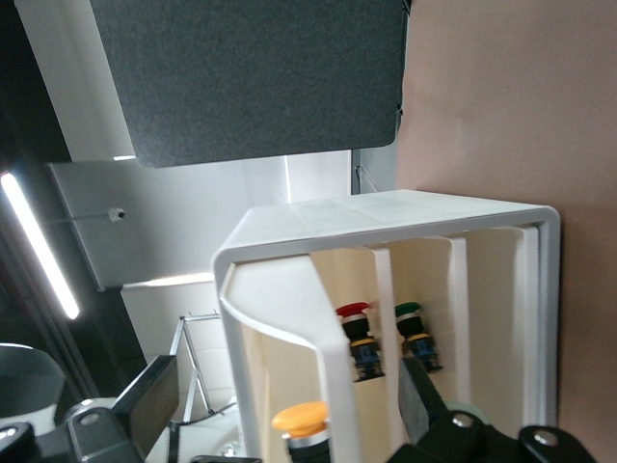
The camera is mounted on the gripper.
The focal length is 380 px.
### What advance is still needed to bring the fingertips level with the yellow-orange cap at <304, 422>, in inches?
4.9in

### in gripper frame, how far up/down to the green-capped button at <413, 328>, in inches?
Down 2.7in

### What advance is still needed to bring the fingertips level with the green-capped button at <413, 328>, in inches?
10.4in

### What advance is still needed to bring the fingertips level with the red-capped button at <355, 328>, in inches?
8.7in

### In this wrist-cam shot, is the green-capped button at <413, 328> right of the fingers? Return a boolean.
True

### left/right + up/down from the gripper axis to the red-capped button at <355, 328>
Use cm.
Right 5.5cm and down 5.4cm

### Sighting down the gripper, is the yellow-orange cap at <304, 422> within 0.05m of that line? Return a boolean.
False

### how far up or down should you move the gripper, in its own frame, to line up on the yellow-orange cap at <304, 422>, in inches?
Down 3.8in

